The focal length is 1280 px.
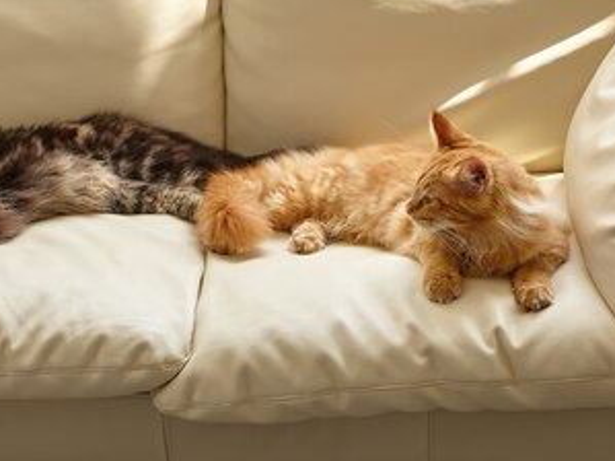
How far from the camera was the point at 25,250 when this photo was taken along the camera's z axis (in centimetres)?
216

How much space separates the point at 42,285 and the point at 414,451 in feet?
2.11

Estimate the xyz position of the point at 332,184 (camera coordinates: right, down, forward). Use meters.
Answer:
(0.04, -0.08, 2.27)

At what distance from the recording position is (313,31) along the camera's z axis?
2.41 m

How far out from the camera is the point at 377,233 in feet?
7.26

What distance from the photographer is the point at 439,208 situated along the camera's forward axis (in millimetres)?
2077

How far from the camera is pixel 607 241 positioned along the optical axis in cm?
197

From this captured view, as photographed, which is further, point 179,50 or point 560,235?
point 179,50

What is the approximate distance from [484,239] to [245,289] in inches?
15.2

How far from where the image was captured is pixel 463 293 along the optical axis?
2.00 m

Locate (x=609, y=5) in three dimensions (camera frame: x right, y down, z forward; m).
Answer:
(0.55, -0.41, 2.38)

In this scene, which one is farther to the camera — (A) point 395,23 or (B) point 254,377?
(A) point 395,23

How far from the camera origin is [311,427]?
201cm

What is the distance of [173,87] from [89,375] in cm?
76

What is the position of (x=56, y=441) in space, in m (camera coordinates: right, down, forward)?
(-0.41, 0.34, 2.05)

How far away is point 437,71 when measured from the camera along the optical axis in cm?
241

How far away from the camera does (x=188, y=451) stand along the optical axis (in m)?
2.04

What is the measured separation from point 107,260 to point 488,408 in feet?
2.19

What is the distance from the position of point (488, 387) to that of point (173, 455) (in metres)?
0.52

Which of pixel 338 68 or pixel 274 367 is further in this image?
pixel 338 68

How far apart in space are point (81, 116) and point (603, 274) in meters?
1.08
